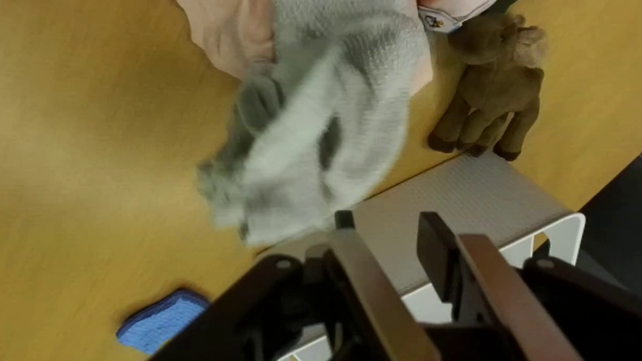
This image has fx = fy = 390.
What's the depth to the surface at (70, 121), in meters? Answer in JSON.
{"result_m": 0.349}

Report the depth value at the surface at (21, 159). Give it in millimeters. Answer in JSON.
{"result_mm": 356}

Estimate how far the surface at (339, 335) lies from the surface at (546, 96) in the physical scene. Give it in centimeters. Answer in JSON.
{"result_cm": 54.2}

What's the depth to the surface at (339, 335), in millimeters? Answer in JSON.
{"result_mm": 111}

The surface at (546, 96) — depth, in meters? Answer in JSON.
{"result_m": 0.532}

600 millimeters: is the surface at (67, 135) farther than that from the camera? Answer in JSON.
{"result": false}

